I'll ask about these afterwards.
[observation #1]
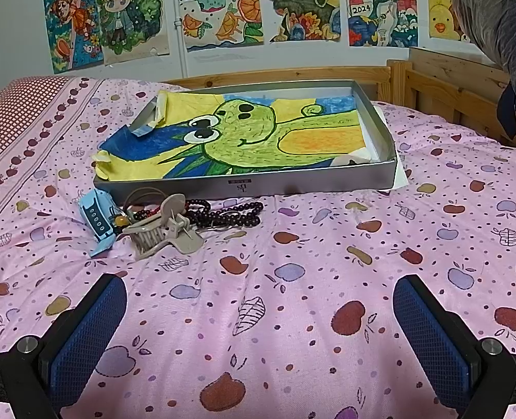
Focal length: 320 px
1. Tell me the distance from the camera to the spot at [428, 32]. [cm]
86.7
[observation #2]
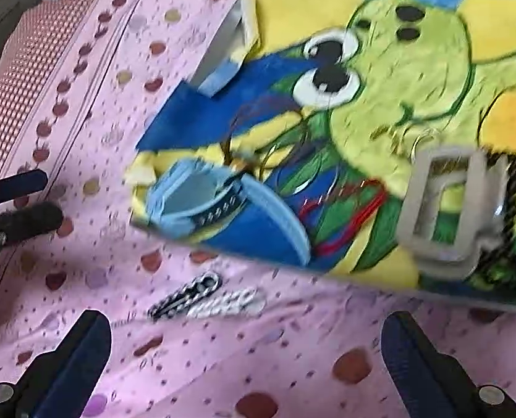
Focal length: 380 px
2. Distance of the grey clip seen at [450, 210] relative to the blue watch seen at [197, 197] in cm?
15.7
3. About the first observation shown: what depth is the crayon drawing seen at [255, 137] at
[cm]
43.0
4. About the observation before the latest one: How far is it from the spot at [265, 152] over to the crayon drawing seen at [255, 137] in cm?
4.2
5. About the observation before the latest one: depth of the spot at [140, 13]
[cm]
86.6
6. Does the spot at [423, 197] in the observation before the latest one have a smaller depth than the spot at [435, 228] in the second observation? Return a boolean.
False
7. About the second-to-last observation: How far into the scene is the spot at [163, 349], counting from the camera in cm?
13.2
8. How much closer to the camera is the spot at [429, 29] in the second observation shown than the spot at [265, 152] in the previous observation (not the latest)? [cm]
15.9
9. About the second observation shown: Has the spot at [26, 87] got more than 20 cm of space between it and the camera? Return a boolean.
True
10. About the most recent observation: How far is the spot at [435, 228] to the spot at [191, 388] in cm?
14.6
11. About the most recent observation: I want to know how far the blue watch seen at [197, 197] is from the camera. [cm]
25.0
